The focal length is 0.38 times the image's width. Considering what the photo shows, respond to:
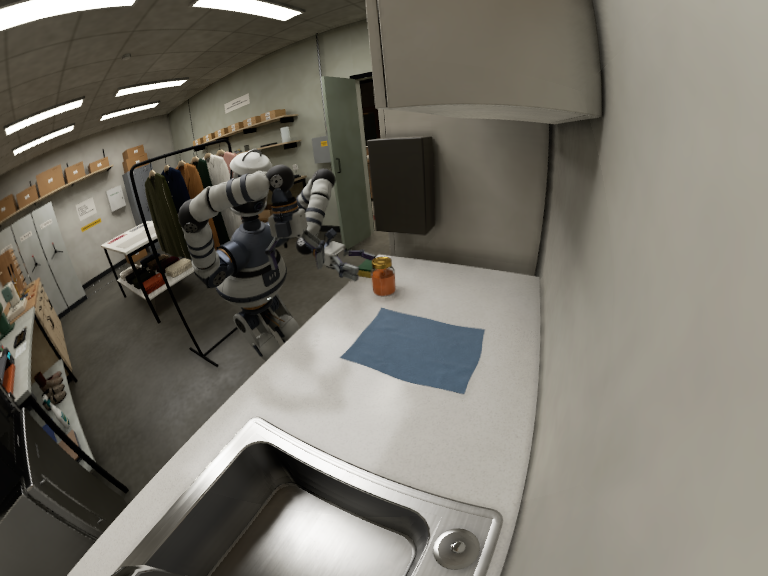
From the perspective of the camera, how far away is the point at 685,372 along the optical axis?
0.088 metres

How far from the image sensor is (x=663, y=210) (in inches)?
5.07

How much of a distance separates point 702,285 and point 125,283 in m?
4.466

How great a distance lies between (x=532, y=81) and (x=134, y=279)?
3.973 meters

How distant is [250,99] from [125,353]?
3972mm

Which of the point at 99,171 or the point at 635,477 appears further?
the point at 99,171

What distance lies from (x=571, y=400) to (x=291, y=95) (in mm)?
4420

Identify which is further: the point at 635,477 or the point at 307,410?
the point at 307,410

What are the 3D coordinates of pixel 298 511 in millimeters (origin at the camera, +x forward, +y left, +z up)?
(483, 186, -485)

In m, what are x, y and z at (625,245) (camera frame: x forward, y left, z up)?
(0.201, -0.221, 0.039)

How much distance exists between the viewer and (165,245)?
5.585 ft

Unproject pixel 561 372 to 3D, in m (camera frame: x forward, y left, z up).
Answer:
(0.374, -0.270, -0.129)

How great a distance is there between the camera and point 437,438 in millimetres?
467

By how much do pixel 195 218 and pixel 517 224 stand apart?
1.004 meters

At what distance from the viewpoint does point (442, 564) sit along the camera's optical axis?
26.7 cm

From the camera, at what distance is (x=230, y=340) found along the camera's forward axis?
2183 millimetres

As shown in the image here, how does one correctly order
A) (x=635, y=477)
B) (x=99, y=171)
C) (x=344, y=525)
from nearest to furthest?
(x=635, y=477) → (x=344, y=525) → (x=99, y=171)

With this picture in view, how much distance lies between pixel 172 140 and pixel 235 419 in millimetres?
7296

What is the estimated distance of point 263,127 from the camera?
12.381 ft

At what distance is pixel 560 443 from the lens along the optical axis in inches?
10.79

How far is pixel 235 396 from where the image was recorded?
573mm

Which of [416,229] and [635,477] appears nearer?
[635,477]

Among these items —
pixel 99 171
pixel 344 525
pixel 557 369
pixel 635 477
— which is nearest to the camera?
pixel 635 477
